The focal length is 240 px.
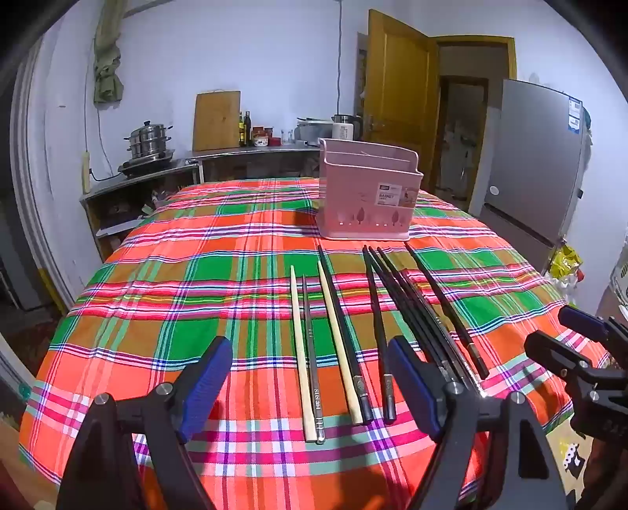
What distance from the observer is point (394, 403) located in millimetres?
147

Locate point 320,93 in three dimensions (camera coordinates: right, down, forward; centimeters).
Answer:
(7.6, -143.6, 152.2)

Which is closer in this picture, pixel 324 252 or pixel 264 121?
pixel 324 252

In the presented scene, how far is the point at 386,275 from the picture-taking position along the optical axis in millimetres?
283

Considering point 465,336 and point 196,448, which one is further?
point 465,336

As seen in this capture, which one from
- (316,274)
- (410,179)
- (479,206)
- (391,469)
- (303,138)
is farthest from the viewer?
(479,206)

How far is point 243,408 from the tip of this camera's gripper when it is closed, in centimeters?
7.5

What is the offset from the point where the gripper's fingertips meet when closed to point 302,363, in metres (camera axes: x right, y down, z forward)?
(-0.006, 0.034, 0.048)

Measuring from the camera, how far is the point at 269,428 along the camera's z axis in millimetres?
133

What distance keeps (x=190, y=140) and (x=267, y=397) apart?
5.883ft

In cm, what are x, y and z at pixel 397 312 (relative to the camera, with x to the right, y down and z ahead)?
(8.7, 3.8, 23.3)

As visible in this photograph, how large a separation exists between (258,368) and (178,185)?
134.7 cm

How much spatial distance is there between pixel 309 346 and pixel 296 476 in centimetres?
10.8

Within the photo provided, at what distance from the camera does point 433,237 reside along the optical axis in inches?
14.81

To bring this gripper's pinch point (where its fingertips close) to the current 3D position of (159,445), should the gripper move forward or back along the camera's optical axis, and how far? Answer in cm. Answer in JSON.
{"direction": "back", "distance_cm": 8.7}

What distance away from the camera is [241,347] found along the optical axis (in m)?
0.187

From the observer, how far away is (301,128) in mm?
1556

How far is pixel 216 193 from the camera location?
20.23 inches

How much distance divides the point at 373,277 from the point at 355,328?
0.268 feet

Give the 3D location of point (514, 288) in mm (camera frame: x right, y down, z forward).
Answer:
(305, 21, 267)

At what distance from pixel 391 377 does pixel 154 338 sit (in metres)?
0.207

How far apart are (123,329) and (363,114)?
74.79 inches

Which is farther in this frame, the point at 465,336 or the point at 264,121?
the point at 264,121

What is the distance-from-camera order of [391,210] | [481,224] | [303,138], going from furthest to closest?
[303,138]
[481,224]
[391,210]

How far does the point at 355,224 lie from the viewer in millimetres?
345

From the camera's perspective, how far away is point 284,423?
0.138m

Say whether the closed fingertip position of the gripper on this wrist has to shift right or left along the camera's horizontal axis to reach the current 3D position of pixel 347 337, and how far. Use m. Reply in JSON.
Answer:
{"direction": "right", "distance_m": 0.031}
